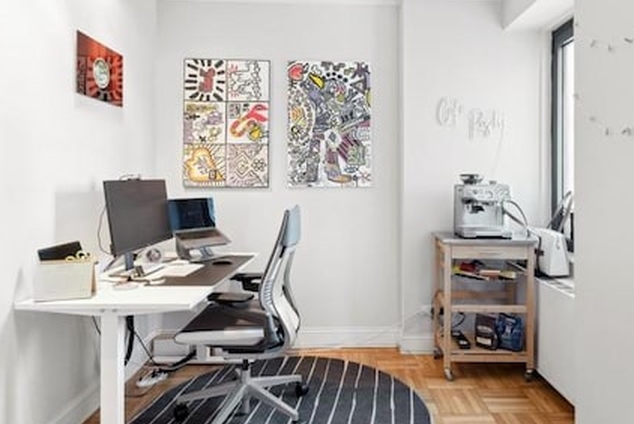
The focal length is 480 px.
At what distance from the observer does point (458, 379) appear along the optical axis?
10.1 ft

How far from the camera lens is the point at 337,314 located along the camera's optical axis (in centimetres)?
356

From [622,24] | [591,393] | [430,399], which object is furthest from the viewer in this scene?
[430,399]

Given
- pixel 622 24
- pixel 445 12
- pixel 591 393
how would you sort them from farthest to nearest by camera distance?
pixel 445 12, pixel 591 393, pixel 622 24

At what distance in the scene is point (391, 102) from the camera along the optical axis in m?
3.48

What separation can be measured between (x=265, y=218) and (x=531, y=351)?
1.90 m

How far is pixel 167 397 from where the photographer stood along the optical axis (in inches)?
109

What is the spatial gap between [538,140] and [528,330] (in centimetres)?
131

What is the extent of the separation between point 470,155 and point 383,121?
0.66m

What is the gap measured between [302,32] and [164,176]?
1.45 metres

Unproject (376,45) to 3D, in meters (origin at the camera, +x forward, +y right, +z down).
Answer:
(3.45, 0.43, -1.22)

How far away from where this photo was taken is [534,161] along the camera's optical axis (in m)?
3.44

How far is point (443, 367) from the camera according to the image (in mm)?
3199

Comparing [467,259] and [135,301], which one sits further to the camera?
[467,259]

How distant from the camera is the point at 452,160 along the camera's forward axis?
3.42m

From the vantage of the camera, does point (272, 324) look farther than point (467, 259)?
No

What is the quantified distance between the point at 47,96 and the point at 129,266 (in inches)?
37.2

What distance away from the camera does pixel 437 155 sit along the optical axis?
3.41m

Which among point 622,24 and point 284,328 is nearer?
point 622,24

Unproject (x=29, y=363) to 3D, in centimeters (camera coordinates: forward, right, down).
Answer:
(202, -122, 63)

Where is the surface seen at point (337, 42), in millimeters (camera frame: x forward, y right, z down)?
(3425, 145, -1236)

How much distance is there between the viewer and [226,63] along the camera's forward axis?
3.38 metres

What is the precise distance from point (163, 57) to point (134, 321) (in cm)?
183
